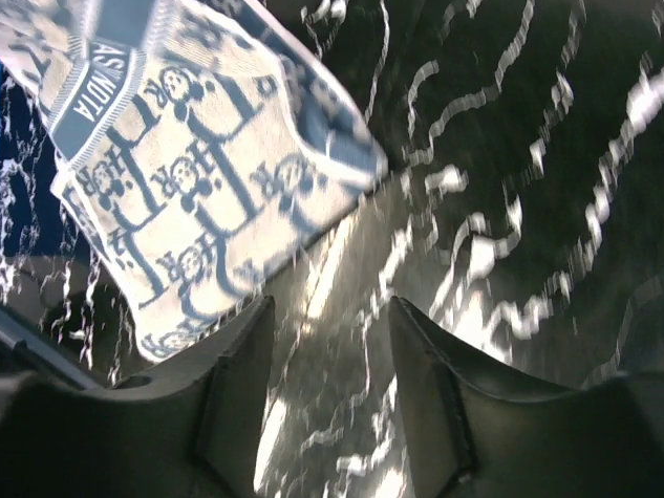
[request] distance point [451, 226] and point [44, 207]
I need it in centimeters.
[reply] 38.0 cm
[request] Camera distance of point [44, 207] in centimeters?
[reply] 39.4 cm
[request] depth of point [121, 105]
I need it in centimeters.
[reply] 33.3 cm
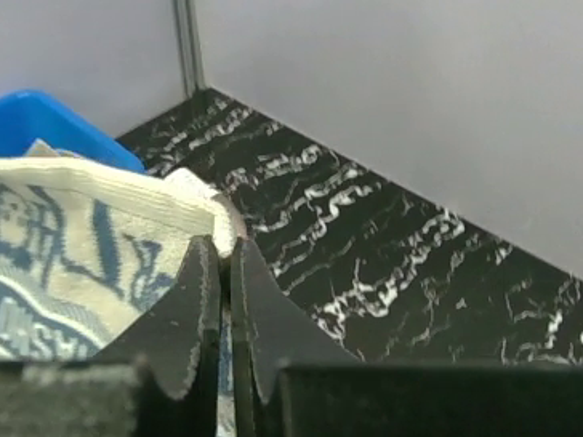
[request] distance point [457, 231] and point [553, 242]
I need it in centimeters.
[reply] 11.7 cm
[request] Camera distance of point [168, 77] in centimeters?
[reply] 110.5 cm
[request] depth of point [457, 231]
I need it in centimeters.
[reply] 86.1 cm
